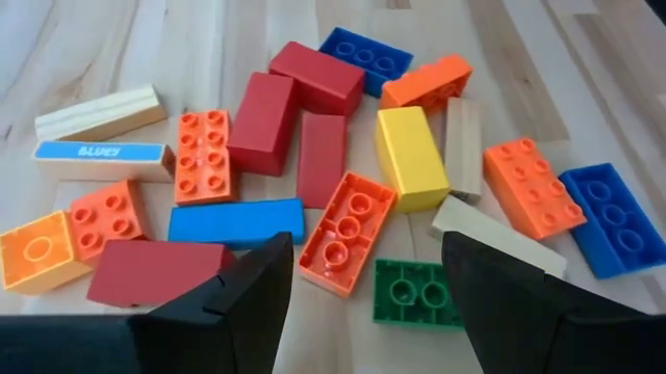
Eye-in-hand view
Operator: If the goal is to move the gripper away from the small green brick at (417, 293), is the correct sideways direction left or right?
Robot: left
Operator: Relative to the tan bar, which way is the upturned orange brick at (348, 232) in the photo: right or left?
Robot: left
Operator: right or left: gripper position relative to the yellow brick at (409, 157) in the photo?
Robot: left
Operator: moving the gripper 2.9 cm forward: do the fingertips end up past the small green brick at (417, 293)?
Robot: Nope.
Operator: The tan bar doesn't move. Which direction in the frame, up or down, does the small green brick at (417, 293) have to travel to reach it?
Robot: up
